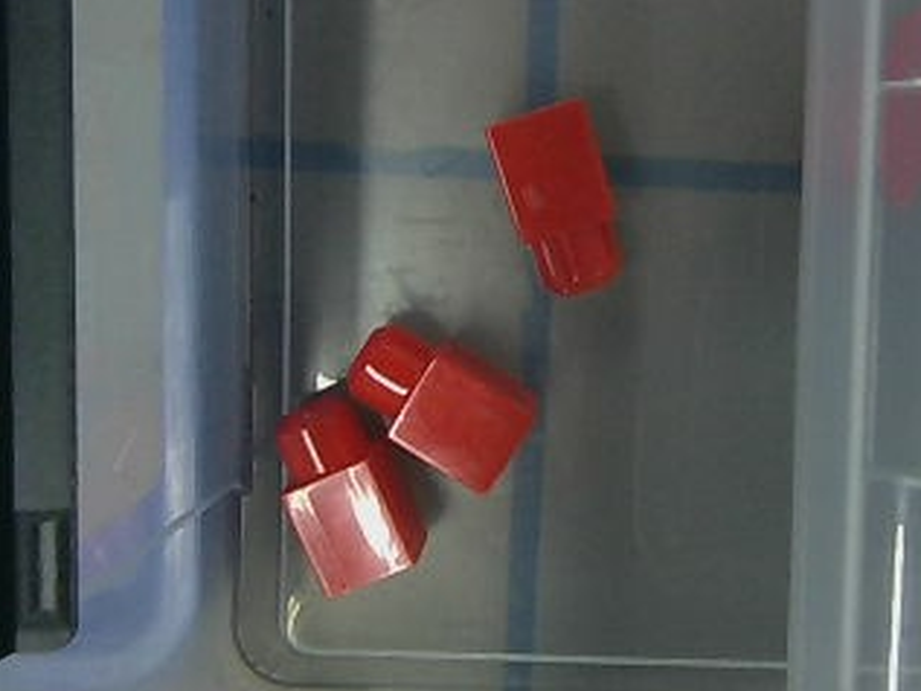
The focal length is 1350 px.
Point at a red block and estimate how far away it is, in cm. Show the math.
Position in the image: (460, 416)
Endpoints: (357, 355), (518, 449)
Span in the image = √((518 − 357)² + (449 − 355)²) = 186 px
True span ≈ 5.8 cm
Distance from the camera = focal length × true span / span in the image = 1350 × 5.8 / 186 = 42.1 cm
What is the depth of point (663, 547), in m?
0.456
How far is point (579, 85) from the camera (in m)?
0.434
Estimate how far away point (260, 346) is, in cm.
44.4
